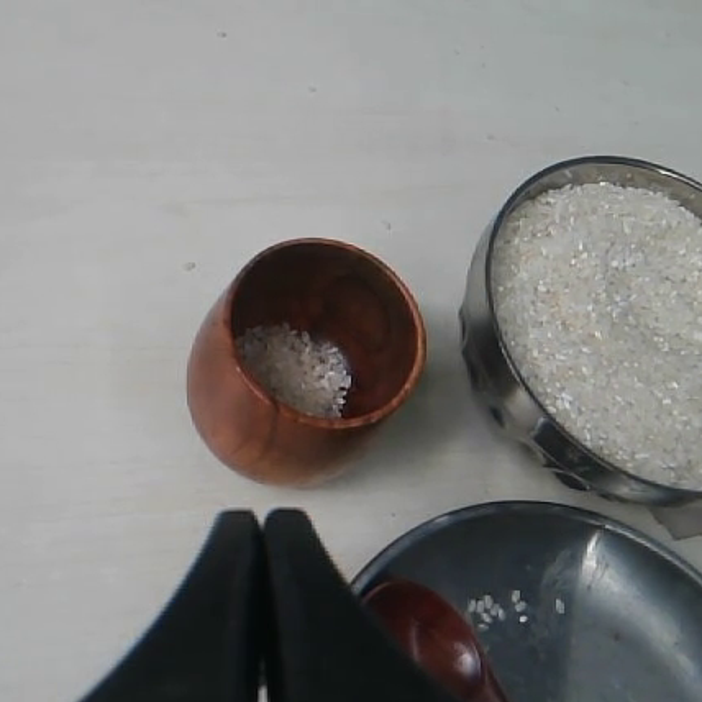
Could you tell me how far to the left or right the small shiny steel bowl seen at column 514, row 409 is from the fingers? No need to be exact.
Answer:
Around 0.09 metres right.
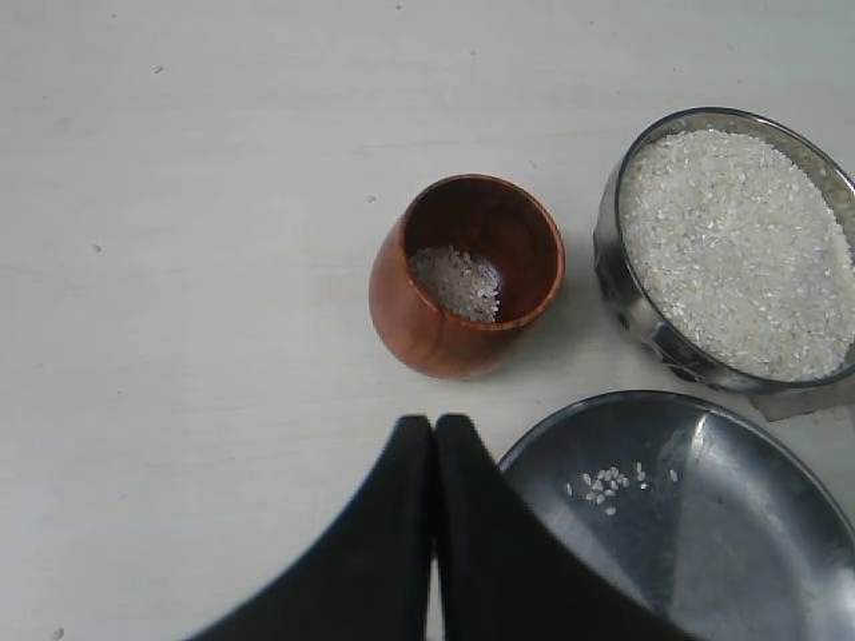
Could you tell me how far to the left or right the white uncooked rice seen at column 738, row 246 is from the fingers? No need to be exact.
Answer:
Around 0.14 metres right.
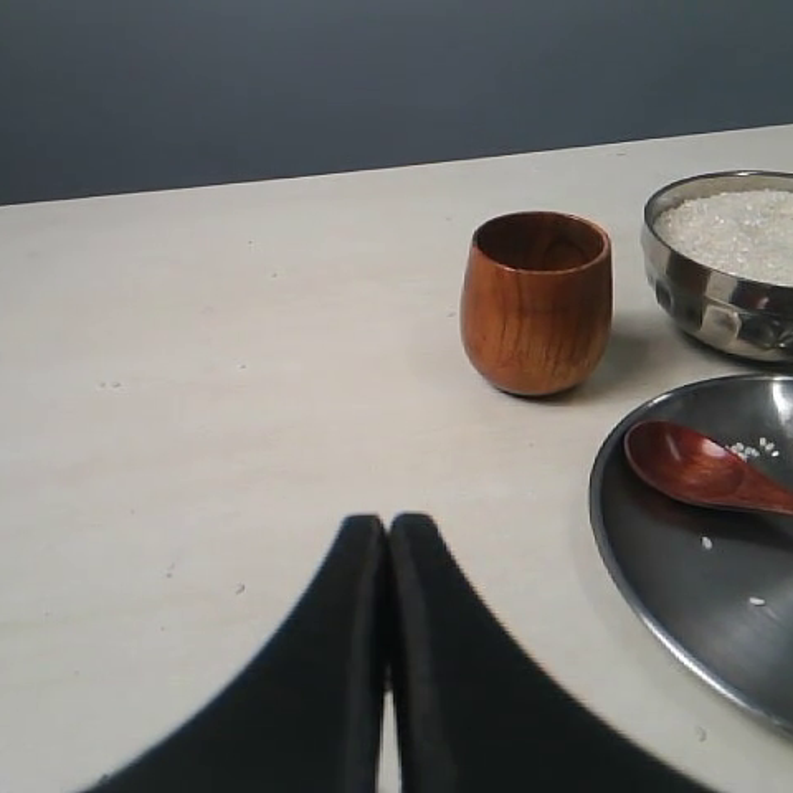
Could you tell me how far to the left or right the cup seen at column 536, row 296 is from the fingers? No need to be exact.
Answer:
Around 0.07 metres right.
